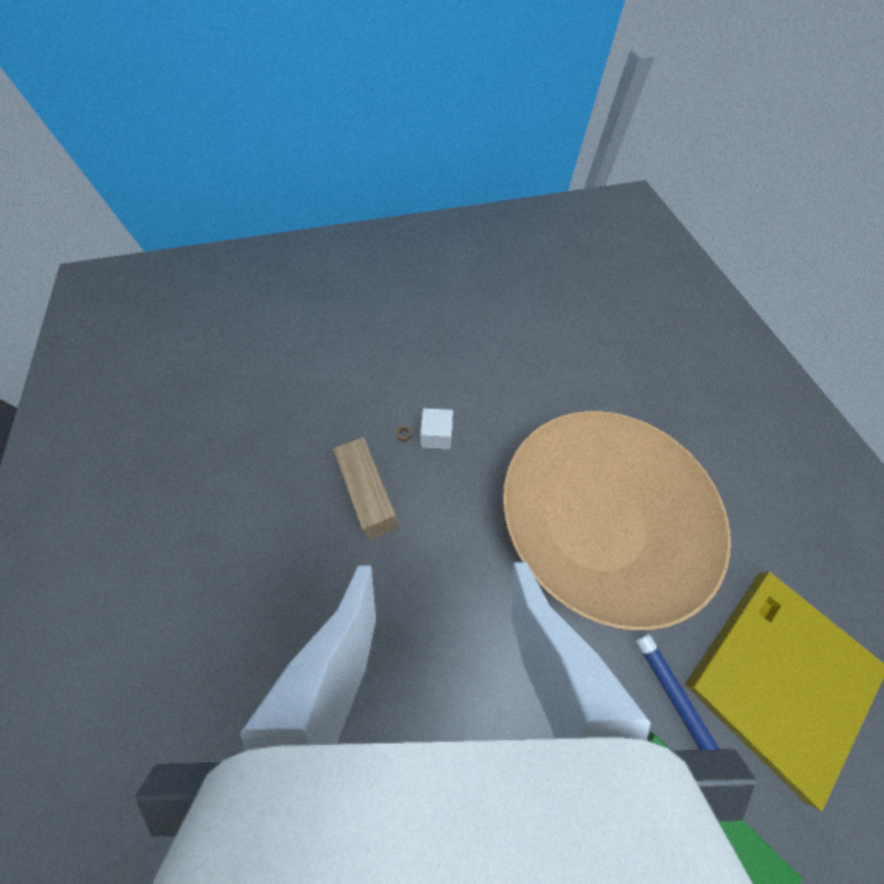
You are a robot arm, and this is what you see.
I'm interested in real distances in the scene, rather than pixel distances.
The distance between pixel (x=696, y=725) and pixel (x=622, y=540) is 115 millimetres.
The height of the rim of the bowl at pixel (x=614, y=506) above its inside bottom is 35 millimetres.
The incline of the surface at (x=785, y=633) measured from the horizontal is 0 deg.
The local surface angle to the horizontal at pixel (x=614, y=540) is 0 deg.
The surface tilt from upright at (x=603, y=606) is 44 deg.
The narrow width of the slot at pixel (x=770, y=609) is 9 millimetres.
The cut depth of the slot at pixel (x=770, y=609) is 9 millimetres.
